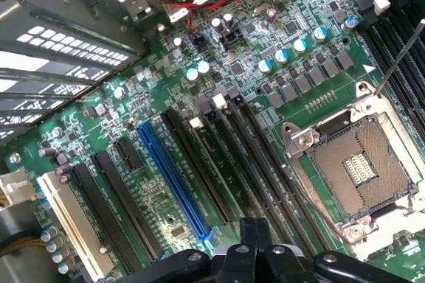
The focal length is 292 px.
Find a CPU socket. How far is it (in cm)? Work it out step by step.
Location: (360, 168)
Edges: (311, 200), (415, 144)
Size in the image = √((415 - 311)² + (200 - 144)²) = 118 px
True size ≈ 7.9 cm
Distance from the camera = focal length · true size / size in the image = 292 · 7.9 / 118 = 19.5 cm
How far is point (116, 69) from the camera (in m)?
0.21
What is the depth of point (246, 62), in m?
0.20
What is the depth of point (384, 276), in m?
0.08
